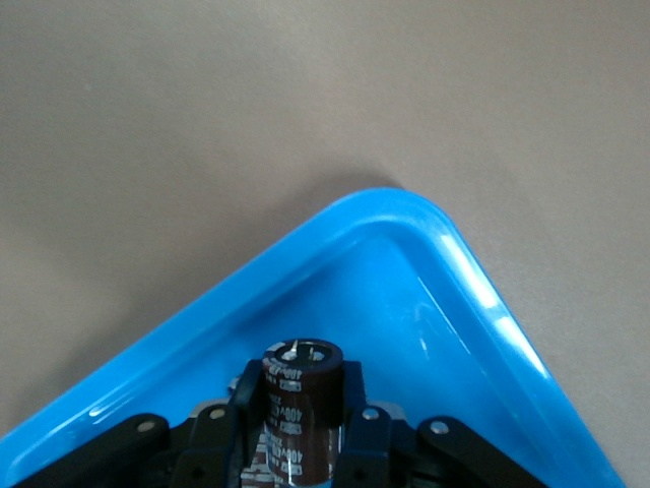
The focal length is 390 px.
**Question:** what is distance of pixel (528, 76) to the camera
**Answer:** 17.6 cm

**Question:** Is an electrolytic capacitor in the frame?
**Answer:** yes

